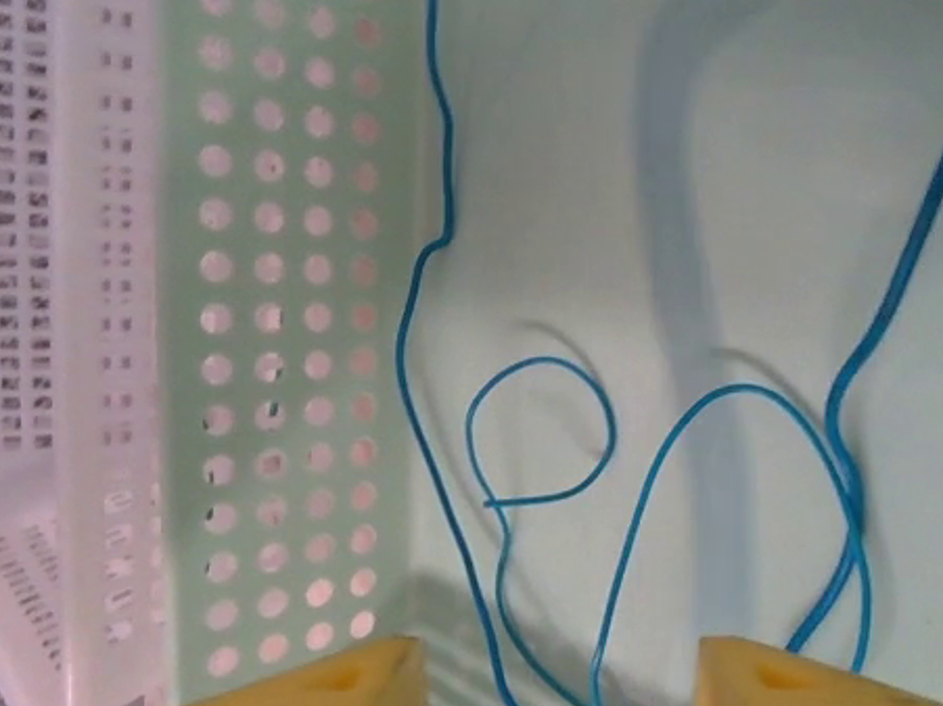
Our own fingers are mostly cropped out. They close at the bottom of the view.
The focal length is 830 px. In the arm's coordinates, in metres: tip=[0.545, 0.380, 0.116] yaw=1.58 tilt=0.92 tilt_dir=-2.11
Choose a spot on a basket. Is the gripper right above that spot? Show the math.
Basket: at (176, 122)
Going straight down, the gripper lands at: (923, 543)
Gap right in the picture ≈ -0.165 m
Gap up in the picture ≈ 0.099 m
Picture right, in the arm's axes = (cos(yaw), sin(yaw)) = (cos(1.58), sin(1.58)) = (-0.009, 1.000)
Picture up, in the arm's axes = (-sin(yaw), cos(yaw)) = (-1.000, -0.009)
Move = gap right × picture right + gap up × picture up = -0.165 × (-0.009, 1.000) + 0.099 × (-1.000, -0.009) = (-0.098, -0.166) m
New position = tip + move = (0.545, 0.380) + (-0.098, -0.166) = (0.447, 0.214) m
Length of the move = √((-0.098)² + (-0.166)²) = 0.193 m
Lined up (within 0.02 m)? 0.193 ≥ 0.02, so no
